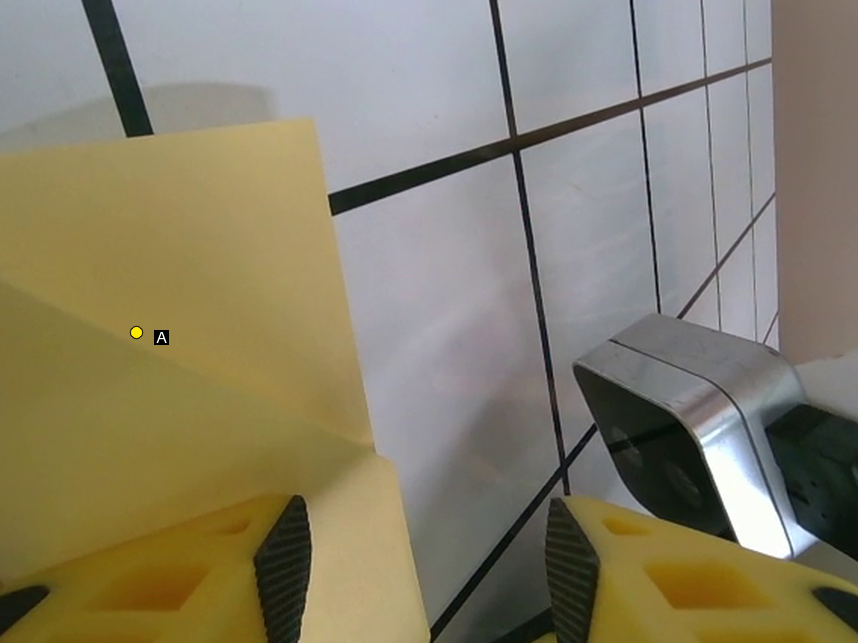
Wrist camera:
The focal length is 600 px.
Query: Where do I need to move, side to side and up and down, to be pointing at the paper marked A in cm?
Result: left by 3.9 cm, then up by 3.4 cm
